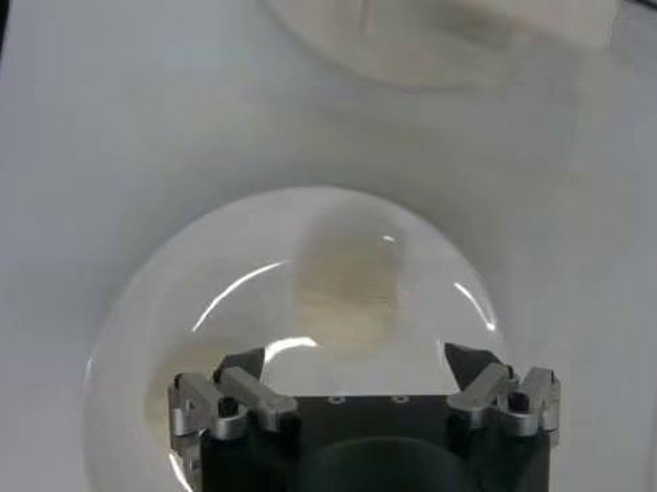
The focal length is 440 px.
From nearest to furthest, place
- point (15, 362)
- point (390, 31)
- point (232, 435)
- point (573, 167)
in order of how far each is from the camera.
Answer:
1. point (232, 435)
2. point (15, 362)
3. point (390, 31)
4. point (573, 167)

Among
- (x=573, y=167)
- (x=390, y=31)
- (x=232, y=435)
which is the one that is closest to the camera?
(x=232, y=435)

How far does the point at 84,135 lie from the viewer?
0.307m

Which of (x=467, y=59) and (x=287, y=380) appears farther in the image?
(x=467, y=59)

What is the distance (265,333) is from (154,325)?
77mm

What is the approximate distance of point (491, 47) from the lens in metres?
0.377

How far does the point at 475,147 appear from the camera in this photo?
37.4 centimetres

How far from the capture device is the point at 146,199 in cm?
31.6

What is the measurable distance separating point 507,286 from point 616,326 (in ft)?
0.414

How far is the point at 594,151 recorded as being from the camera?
1.316 ft

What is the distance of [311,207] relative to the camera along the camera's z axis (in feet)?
1.039

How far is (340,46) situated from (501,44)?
14.5 cm

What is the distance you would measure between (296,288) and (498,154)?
8.25 inches

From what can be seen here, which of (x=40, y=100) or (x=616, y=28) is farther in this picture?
(x=616, y=28)

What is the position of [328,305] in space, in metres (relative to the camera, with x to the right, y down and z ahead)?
(0.000, 0.046, 0.337)

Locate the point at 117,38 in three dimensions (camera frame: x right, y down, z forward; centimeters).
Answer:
(-14.8, -14.5, 31.1)

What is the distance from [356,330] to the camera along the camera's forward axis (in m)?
0.343

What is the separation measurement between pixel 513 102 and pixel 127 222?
329 millimetres

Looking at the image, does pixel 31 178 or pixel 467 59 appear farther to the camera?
pixel 467 59

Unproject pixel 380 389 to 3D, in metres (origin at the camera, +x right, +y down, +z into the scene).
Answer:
(0.042, 0.115, 0.349)

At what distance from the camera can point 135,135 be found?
31.4 centimetres

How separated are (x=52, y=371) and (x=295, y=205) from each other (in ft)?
0.660

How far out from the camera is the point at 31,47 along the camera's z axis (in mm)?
300
